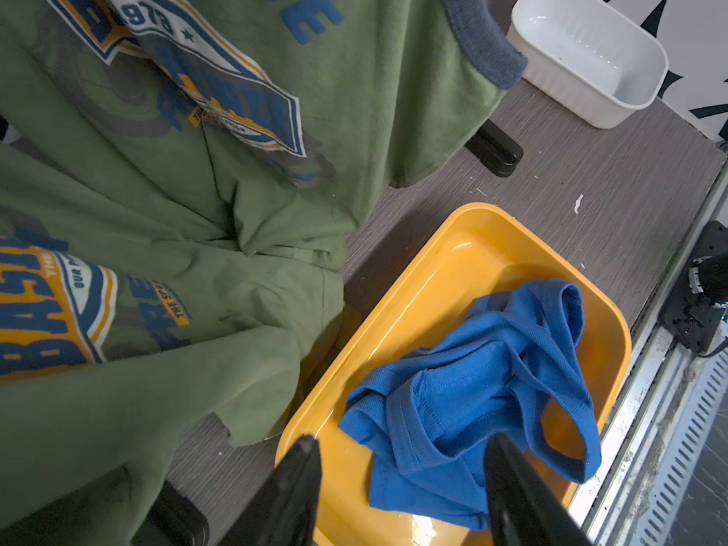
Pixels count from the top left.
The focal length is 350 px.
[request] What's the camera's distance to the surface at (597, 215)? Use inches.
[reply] 19.0 inches
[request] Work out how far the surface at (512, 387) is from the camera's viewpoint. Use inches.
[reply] 13.6 inches
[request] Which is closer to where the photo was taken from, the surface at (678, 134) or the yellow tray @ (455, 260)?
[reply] the yellow tray @ (455, 260)
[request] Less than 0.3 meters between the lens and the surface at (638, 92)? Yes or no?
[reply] no
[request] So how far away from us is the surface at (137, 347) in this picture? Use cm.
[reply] 21.8 centimeters
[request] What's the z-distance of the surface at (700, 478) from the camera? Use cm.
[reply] 39.3 centimeters
